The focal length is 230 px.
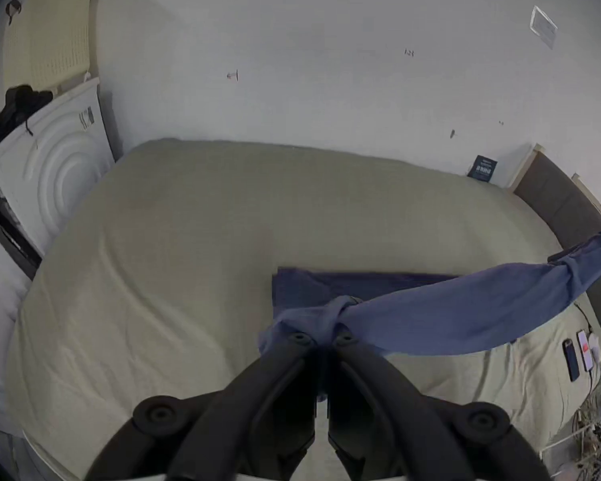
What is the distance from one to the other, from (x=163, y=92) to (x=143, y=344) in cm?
93.9

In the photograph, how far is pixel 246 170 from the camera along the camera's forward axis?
2.309 feet

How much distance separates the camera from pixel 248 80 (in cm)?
71.1

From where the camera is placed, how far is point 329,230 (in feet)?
1.803

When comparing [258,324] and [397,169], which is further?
[397,169]

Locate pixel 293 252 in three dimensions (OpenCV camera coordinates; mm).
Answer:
(-15, 27, 492)

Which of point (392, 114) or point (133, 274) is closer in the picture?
point (133, 274)

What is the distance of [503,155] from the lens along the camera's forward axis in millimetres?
850

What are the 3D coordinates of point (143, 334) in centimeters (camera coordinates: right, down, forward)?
(-28.7, 17.1, 33.0)

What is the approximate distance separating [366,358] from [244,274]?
39.2cm

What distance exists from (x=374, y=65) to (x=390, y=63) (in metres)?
0.066

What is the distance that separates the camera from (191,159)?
728 mm

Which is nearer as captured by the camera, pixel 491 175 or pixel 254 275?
pixel 254 275

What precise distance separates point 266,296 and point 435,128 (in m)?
0.977

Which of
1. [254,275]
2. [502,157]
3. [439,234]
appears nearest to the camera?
[254,275]

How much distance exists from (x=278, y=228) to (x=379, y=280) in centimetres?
26.2

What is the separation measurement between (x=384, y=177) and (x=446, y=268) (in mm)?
422

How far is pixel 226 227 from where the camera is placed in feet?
1.715

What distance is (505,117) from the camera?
69.0 centimetres

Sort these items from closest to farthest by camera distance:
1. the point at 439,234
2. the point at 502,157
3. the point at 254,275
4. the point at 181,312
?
the point at 181,312
the point at 254,275
the point at 439,234
the point at 502,157

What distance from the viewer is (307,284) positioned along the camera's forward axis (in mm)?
430

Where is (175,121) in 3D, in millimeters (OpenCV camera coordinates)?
(-561, -509, 815)

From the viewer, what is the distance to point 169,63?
624mm
